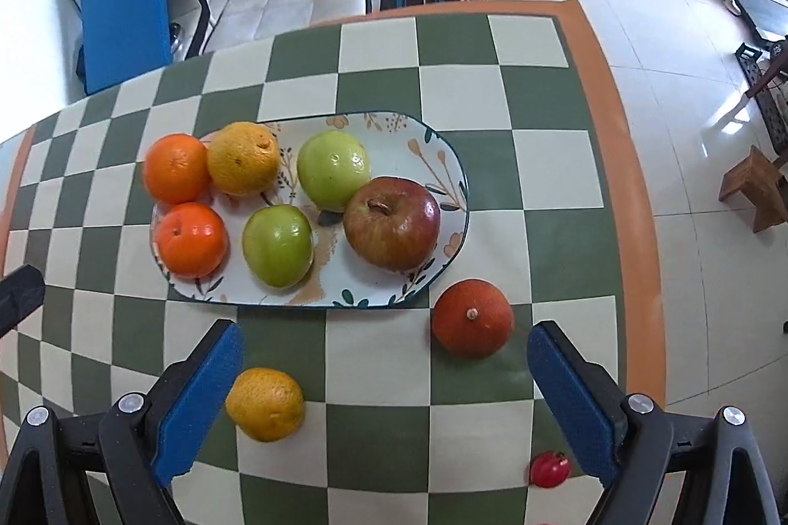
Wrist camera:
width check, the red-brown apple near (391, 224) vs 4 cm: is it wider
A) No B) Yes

B) Yes

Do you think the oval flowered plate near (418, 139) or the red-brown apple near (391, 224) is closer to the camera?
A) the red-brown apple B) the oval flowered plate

A) the red-brown apple

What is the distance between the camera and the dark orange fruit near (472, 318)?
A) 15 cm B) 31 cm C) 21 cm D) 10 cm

C) 21 cm

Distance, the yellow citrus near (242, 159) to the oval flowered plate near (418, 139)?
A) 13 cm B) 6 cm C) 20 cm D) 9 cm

A) 13 cm

